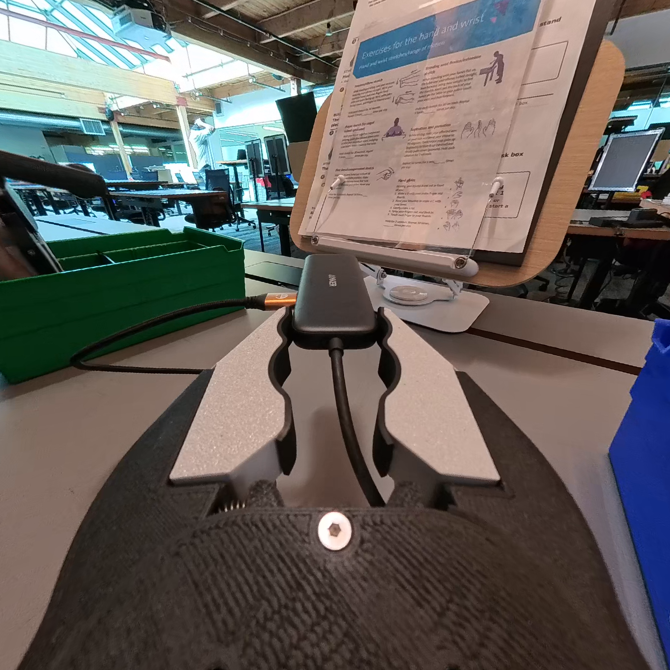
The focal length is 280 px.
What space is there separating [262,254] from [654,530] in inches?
30.04

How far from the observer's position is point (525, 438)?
70 millimetres

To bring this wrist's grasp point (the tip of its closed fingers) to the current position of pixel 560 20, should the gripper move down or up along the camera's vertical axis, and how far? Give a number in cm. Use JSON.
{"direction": "up", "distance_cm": 28.5}

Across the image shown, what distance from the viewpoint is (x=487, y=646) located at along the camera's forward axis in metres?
0.038

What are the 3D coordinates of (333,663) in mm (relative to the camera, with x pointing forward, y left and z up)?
(37, 0, -43)

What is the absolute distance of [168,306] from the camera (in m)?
0.356

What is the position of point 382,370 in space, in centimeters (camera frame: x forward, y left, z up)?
(11.2, -1.9, -1.4)

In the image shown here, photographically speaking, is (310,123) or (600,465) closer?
(600,465)

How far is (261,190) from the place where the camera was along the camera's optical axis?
4.890 metres

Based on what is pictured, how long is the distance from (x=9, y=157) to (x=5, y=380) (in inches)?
8.71

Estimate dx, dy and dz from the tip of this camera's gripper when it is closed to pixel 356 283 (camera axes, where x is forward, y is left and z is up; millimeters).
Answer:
(8, -12, 15)

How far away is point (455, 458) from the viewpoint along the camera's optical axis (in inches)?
2.58

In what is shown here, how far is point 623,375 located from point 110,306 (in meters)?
0.552

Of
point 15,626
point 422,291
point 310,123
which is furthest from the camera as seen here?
point 310,123

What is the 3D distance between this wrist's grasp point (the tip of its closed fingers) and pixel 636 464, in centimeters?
20.3

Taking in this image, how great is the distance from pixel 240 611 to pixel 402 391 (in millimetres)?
59

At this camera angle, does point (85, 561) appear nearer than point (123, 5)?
Yes

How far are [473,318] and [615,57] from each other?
27.3cm

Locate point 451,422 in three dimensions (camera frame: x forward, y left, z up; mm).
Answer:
(74, -31, -23)

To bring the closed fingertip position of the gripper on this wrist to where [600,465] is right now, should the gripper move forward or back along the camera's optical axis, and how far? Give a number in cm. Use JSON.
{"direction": "forward", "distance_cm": 4.9}

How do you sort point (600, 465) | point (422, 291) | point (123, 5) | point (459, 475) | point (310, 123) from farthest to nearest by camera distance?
point (123, 5)
point (310, 123)
point (422, 291)
point (600, 465)
point (459, 475)

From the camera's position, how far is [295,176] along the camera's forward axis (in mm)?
1980

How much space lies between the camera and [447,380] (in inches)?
3.45

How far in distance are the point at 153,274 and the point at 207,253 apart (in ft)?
0.224

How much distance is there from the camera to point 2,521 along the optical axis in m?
0.170

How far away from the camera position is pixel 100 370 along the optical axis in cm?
30.1

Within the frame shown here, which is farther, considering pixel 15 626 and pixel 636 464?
pixel 636 464
